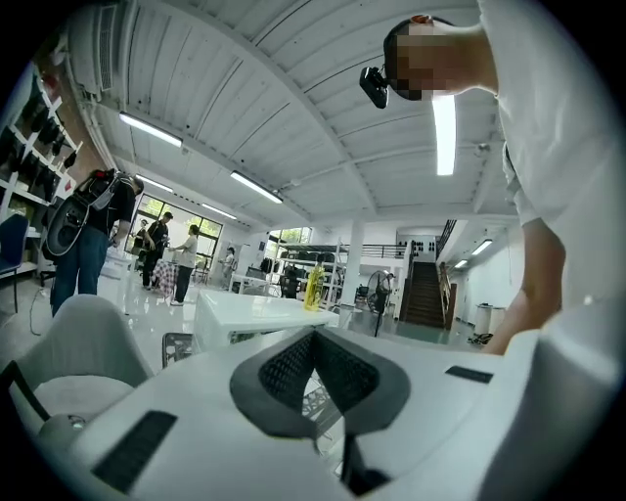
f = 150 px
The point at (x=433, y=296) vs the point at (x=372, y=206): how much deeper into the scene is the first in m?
1.55m

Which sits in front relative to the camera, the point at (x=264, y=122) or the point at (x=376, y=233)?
the point at (x=264, y=122)

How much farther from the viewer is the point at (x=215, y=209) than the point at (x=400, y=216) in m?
1.47m

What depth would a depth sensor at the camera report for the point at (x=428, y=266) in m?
5.63m

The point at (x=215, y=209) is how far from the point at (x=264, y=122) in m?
3.72m

